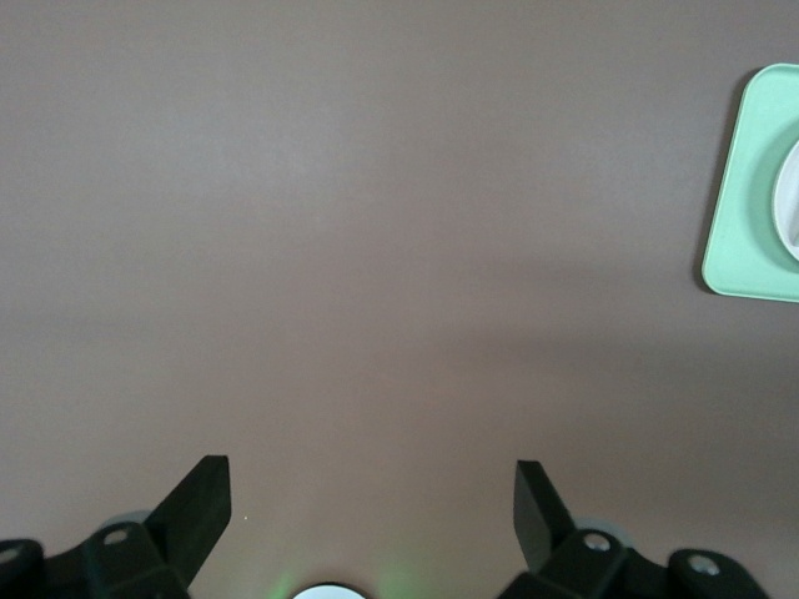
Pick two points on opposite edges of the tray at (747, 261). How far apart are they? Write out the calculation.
Physical size ≈ 25.4 cm
Edges: (750, 80), (750, 297)
Size in pixels = 297 - 80 = 217 px
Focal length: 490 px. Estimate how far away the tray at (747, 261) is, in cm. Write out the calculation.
Distance from the camera = focal length × physical size / size in pixels = 490 × 25.4 / 217 = 57.4 cm
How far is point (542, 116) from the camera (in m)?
0.564
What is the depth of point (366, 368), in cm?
62.4
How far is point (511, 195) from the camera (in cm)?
58.1
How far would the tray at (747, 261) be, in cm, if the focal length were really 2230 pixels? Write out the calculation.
Distance from the camera = focal length × physical size / size in pixels = 2230 × 25.4 / 217 = 261.0 cm
